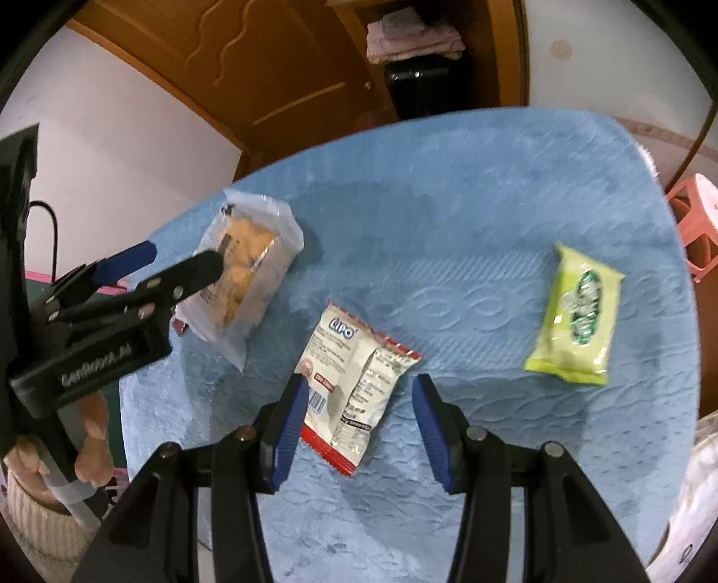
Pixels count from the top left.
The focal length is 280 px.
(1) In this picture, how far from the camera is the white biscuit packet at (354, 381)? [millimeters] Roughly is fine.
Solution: 138 millimetres.
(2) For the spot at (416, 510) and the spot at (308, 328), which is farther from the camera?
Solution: The spot at (308, 328).
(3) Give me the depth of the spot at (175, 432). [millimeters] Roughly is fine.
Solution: 219 millimetres.
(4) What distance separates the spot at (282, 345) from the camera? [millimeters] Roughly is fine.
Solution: 180 millimetres.
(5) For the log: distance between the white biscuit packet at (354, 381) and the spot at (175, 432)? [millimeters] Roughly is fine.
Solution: 227 millimetres.
